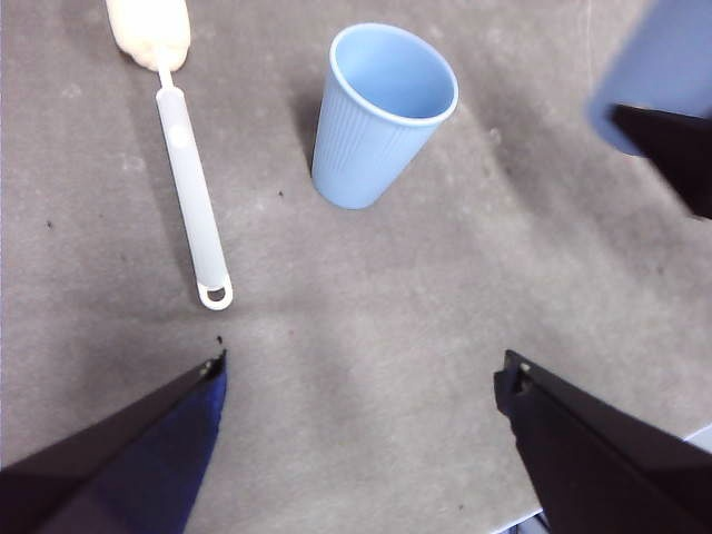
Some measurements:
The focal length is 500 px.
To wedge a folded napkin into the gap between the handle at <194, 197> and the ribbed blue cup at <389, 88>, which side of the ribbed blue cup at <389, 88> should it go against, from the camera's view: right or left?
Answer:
Left
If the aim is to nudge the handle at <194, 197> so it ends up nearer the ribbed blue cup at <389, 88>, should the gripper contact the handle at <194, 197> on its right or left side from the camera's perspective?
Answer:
Left
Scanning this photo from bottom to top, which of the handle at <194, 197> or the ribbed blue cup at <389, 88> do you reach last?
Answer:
The ribbed blue cup
